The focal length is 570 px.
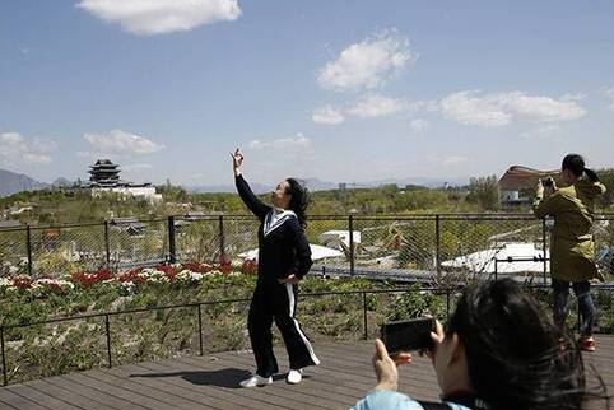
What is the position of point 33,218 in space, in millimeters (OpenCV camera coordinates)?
(-11198, 555, 23712)

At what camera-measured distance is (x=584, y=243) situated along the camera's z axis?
4.56 meters

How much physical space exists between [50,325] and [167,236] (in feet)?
21.3

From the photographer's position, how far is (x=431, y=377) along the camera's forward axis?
162 inches

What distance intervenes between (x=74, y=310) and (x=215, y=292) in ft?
6.73

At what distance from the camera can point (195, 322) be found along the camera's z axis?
6.53 metres

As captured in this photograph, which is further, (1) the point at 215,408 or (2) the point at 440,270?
(2) the point at 440,270

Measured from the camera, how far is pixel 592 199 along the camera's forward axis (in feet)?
15.5

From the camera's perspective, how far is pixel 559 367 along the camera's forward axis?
1.08 meters

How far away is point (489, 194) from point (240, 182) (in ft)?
82.7

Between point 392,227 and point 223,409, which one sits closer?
point 223,409

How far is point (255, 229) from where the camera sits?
13.3 m

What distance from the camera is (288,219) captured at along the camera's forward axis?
418 cm

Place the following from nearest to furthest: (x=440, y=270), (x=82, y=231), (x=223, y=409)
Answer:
(x=223, y=409) → (x=440, y=270) → (x=82, y=231)

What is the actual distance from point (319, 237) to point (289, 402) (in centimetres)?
1111

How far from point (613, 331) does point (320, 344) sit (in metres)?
2.73

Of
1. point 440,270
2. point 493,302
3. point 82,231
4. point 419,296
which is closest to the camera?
point 493,302

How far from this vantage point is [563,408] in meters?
1.09

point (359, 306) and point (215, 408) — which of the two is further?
point (359, 306)

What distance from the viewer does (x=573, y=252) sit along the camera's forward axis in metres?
4.54

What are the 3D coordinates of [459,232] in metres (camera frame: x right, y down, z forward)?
(3.38, 0.61, 12.69)

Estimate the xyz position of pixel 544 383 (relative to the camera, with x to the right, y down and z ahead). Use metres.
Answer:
(0.44, 0.33, 1.06)

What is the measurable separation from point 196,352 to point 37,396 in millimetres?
1521
